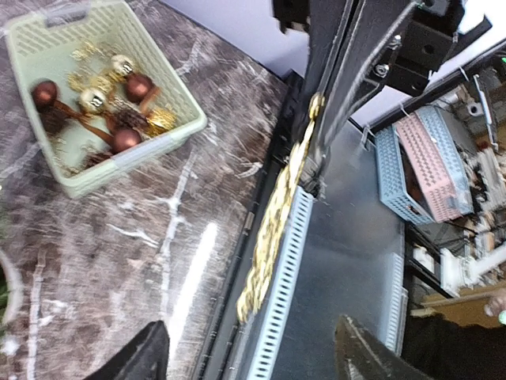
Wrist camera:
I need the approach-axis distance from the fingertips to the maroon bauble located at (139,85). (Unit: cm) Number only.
34.3
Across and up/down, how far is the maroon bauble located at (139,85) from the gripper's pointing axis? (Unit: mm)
left 168, then up 84
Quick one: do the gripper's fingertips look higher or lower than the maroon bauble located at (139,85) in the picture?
lower
